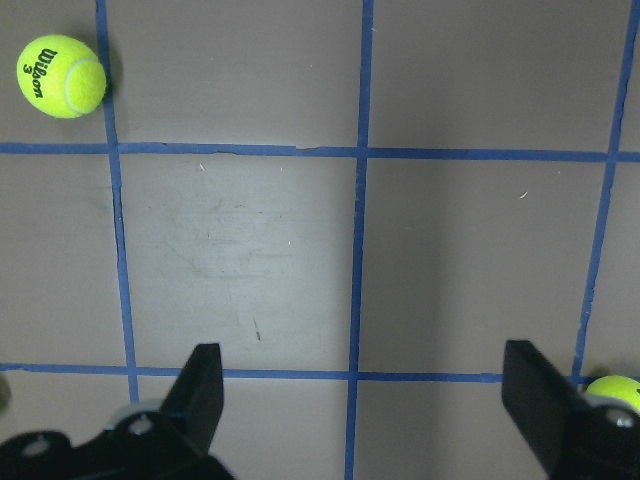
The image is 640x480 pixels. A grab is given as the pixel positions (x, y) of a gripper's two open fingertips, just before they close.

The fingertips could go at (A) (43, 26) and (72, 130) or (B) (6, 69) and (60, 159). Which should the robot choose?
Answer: A

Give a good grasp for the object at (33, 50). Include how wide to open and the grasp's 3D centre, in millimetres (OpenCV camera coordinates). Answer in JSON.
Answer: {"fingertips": [[65, 130], [67, 23]], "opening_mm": 88, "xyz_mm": [-225, -138, 401]}

